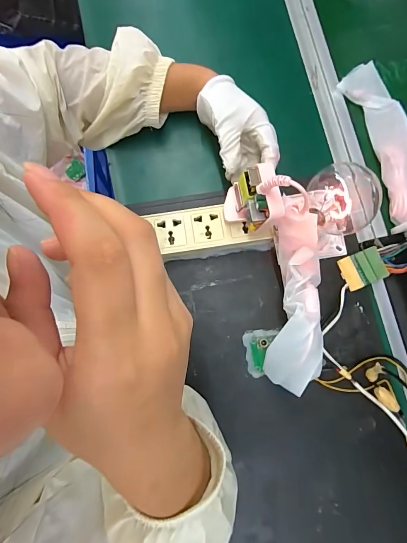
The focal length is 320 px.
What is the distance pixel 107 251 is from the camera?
0.106m

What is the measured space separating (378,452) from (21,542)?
360 mm

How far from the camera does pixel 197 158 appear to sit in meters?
0.431

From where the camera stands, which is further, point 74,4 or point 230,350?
point 74,4

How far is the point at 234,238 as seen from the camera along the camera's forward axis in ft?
1.245

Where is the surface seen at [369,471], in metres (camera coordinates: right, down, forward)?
(0.190, 0.229, 0.364)

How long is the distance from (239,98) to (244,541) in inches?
19.64

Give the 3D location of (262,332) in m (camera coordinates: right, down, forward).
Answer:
(0.073, 0.074, 0.389)

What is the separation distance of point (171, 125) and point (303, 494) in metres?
0.484

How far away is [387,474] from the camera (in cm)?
36.3

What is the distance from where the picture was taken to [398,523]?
355mm

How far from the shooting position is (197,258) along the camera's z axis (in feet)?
1.321

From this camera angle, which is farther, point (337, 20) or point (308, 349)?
point (337, 20)

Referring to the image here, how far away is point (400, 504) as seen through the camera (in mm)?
359

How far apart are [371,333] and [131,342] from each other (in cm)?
36.7

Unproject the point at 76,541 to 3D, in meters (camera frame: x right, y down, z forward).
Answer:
(-0.087, 0.185, 0.218)

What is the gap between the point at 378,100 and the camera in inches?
16.82

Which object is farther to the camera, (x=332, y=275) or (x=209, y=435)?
(x=332, y=275)

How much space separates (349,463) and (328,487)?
0.119 ft

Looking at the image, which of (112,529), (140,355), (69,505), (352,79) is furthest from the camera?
(352,79)

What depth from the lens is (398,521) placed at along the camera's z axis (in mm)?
355

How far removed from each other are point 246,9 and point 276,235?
343mm

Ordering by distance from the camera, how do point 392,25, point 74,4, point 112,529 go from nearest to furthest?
point 112,529, point 392,25, point 74,4
